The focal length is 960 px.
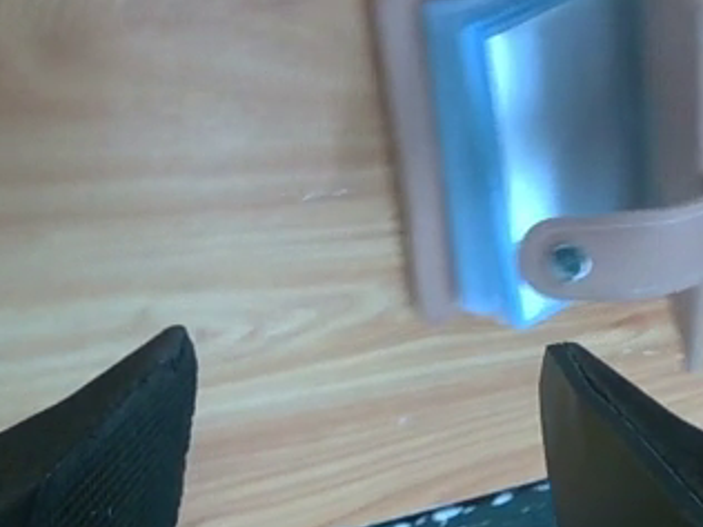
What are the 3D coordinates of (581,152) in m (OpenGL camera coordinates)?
(0.067, 0.032, -0.277)

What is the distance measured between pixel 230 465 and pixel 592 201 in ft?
0.439

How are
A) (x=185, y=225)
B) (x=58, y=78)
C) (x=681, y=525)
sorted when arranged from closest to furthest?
1. (x=681, y=525)
2. (x=58, y=78)
3. (x=185, y=225)

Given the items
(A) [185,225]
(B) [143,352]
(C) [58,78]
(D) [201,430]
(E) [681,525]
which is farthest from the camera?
(D) [201,430]

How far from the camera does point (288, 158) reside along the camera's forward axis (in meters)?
0.263

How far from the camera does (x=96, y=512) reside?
3.91 inches

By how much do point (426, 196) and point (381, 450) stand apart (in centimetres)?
8.7

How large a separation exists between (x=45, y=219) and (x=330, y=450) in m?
0.118

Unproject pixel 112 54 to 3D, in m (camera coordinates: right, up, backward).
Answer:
(-0.058, 0.051, -0.233)

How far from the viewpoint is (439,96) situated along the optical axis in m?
0.262

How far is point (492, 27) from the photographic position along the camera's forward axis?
0.250m

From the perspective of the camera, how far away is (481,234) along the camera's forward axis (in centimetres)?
28.1

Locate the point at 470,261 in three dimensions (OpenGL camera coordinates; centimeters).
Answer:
(3.6, 0.1, -28.6)

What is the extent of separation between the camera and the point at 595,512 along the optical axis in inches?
4.48

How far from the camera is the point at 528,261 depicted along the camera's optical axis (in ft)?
0.871

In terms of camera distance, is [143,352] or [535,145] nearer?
[143,352]

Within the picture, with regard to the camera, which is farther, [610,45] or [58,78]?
[610,45]

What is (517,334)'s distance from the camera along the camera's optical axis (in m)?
0.322

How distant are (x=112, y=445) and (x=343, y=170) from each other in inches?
6.89

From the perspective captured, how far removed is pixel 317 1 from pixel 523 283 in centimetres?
9.8

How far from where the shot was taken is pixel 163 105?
24.2 centimetres

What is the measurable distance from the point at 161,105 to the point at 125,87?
0.39 inches

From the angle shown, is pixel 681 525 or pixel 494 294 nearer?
pixel 681 525
